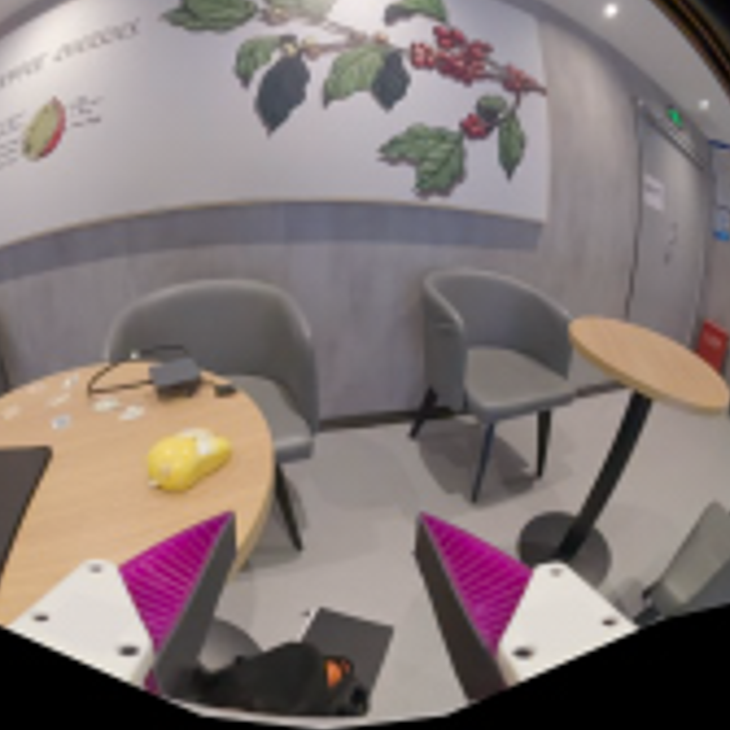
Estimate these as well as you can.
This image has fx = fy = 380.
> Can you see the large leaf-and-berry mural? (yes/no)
Yes
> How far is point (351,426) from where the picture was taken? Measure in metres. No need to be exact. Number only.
1.9
